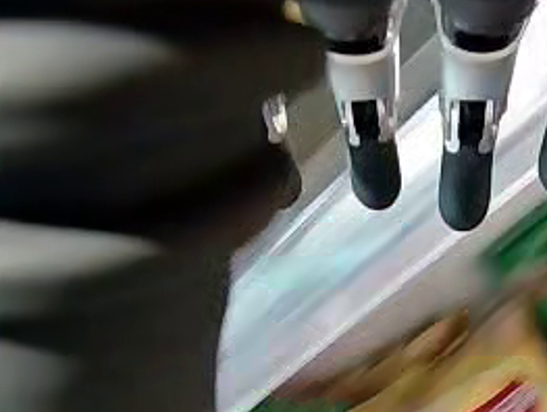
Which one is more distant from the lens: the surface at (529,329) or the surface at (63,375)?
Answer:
The surface at (529,329).
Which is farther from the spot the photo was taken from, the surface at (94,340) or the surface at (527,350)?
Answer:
The surface at (527,350).
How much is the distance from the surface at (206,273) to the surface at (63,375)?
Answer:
1.5 centimeters.
